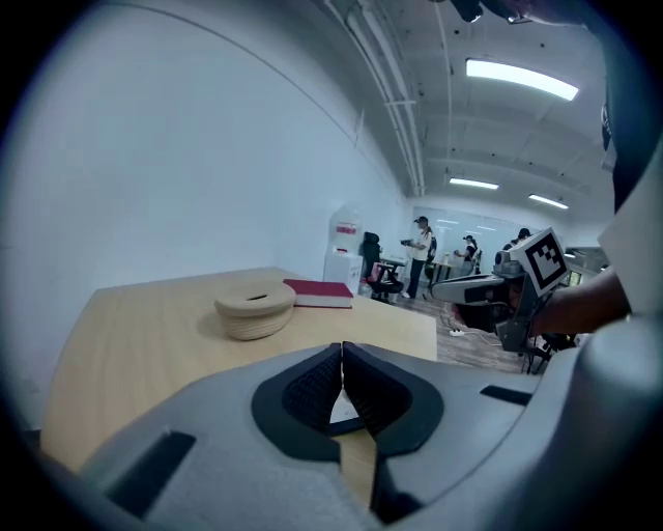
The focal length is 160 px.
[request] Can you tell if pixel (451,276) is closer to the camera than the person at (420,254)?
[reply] no
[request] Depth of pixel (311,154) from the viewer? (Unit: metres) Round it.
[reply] 1.14 m
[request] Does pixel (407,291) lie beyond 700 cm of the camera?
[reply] no
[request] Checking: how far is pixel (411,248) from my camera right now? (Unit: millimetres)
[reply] 3229 mm
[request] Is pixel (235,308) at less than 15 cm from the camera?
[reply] no
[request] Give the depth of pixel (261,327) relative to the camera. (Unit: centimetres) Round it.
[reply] 35 cm
